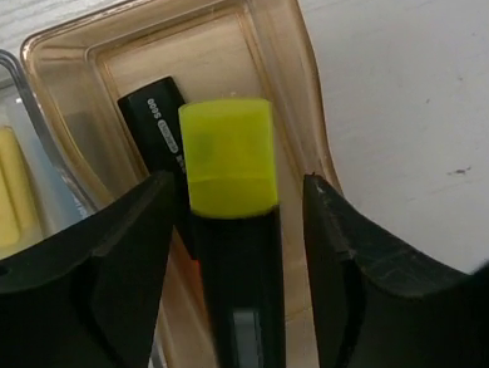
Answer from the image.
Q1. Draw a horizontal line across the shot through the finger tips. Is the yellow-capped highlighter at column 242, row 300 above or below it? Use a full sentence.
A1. In the shot, the yellow-capped highlighter at column 242, row 300 is below the finger tips.

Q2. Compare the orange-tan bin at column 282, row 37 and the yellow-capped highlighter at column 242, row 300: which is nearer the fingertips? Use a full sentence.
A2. The jaws are nearer to one of the orange-tan bin at column 282, row 37 and the yellow-capped highlighter at column 242, row 300, namely the yellow-capped highlighter.

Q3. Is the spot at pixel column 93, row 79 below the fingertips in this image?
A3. No.

